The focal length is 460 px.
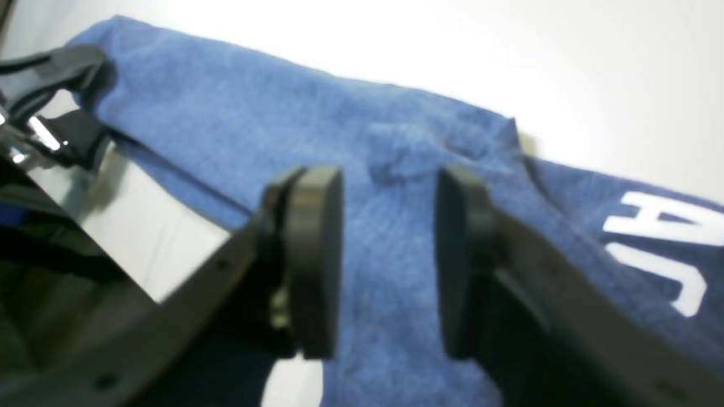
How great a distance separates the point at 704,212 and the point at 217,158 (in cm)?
28.0

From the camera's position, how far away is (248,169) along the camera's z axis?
0.304 m

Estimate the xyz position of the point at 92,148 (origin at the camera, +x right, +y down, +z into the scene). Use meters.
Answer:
(-0.232, -0.047, 0.408)

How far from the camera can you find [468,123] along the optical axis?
223 millimetres

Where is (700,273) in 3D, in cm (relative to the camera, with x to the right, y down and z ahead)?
(12.3, 2.5, 15.8)

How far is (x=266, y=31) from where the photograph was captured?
347 millimetres

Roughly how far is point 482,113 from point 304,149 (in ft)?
0.371

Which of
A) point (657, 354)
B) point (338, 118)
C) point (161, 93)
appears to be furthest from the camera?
point (161, 93)

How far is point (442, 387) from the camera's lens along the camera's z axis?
0.200 m

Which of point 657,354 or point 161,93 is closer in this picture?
point 657,354

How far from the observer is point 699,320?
0.154 meters

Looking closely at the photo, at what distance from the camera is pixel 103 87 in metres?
0.423

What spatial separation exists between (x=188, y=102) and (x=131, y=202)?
102 millimetres

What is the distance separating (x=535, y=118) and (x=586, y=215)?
0.177ft

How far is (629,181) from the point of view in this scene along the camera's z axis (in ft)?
0.585

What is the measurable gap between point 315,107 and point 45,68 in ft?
0.873

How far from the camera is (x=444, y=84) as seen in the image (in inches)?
9.70

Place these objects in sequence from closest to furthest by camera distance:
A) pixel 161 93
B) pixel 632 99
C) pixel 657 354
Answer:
pixel 657 354 → pixel 632 99 → pixel 161 93

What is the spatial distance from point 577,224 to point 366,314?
4.18 inches

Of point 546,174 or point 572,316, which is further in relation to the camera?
point 546,174

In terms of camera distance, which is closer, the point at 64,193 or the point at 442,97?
the point at 442,97

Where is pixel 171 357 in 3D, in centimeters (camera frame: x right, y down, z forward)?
(-2.6, 2.1, 6.2)

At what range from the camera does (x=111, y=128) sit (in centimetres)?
41.5
